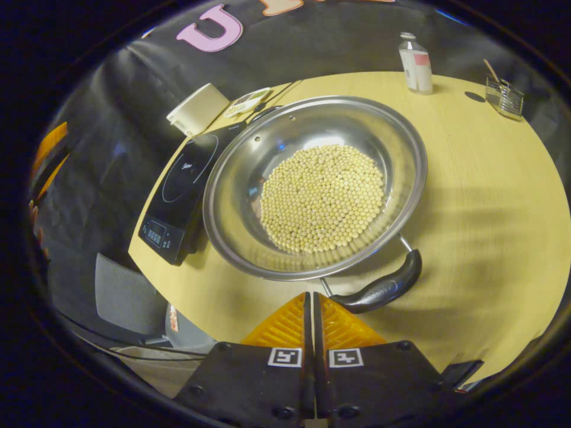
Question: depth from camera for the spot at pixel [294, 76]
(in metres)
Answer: About 0.490 m.

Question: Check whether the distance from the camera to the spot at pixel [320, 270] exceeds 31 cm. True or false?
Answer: False.

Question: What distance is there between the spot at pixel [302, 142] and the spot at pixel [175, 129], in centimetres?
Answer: I get 77.7 cm.

